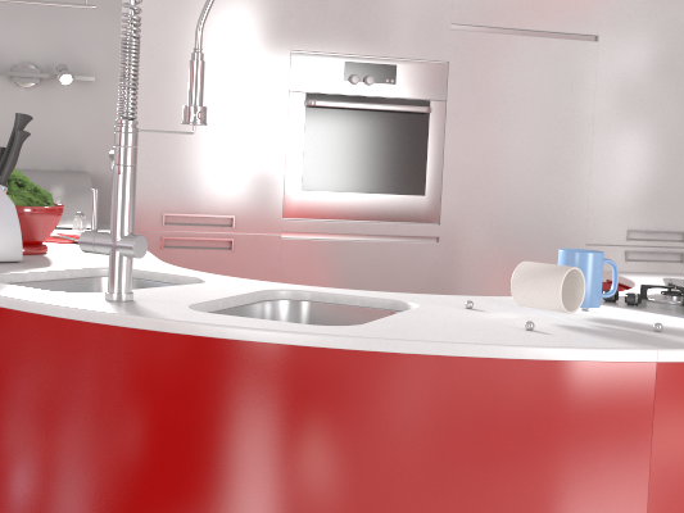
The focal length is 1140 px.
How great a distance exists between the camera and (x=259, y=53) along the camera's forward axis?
396 centimetres

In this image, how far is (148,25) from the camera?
12.6 feet

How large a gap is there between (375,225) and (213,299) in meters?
2.14

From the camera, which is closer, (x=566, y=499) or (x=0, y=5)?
(x=566, y=499)

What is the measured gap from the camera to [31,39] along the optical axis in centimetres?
373

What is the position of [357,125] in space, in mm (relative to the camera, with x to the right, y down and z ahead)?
(55, -474, 4089)

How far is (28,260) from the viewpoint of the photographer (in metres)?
2.52

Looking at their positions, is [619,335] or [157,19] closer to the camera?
[619,335]

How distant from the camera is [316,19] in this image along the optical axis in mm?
4006

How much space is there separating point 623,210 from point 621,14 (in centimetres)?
75

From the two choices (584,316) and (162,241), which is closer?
(584,316)

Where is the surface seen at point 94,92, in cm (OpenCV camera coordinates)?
(-84, -55, 381)

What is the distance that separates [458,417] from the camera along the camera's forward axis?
1714mm

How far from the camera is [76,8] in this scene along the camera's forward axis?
148 inches

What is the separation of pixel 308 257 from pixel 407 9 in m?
0.96

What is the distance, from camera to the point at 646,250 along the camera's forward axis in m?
4.48

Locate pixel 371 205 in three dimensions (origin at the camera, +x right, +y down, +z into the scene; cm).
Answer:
(11, -18, 414)

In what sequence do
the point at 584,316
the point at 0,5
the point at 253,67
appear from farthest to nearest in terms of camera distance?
the point at 253,67 > the point at 0,5 > the point at 584,316

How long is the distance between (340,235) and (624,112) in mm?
1216

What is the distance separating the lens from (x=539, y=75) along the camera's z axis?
4.27 metres

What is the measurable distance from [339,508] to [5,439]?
2.01 feet

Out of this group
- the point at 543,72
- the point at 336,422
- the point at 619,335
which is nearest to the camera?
the point at 336,422

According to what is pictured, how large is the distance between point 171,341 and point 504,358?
51cm
